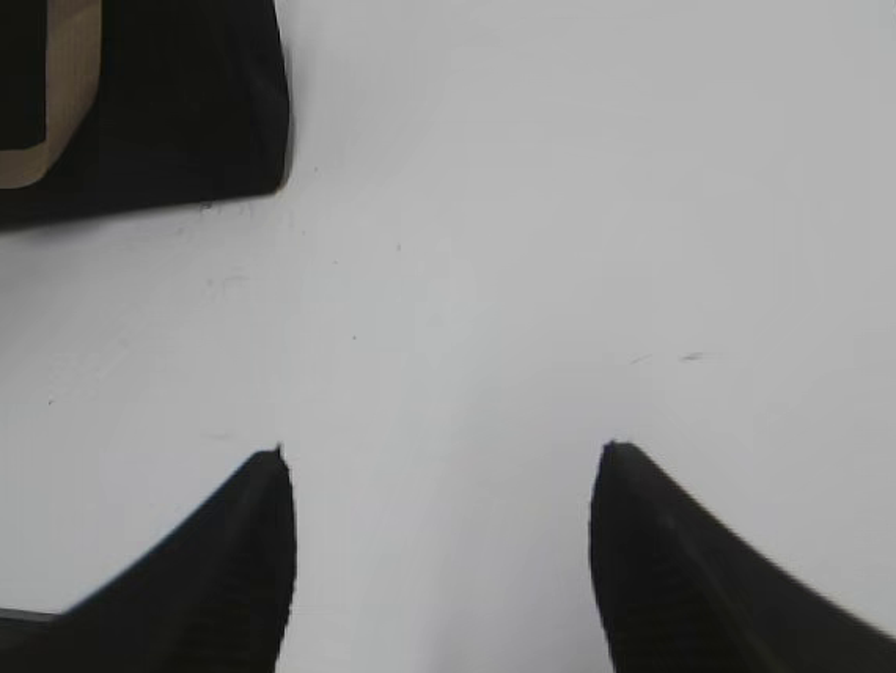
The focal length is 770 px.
alignment move for the bag @ (184, 95)?
A: left: 5 inches, then down: 1 inch
B: right: 5 inches, then down: 1 inch
C: right: 5 inches, then up: 1 inch
D: left: 5 inches, then up: 1 inch
D
How deep is the bag @ (184, 95) relative to the fingertips, in the gripper's pointing direction?
A: 3 inches
B: 2 inches
C: 13 inches
D: 7 inches
C
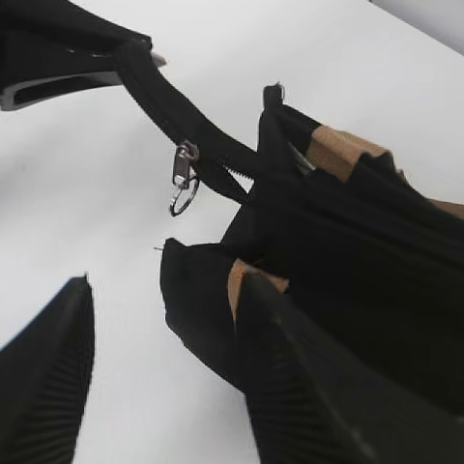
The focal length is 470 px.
How deep is the bag @ (362, 251) relative to the fingertips, in the gripper's pointing direction?
A: 3 inches
B: 5 inches
C: 7 inches
A
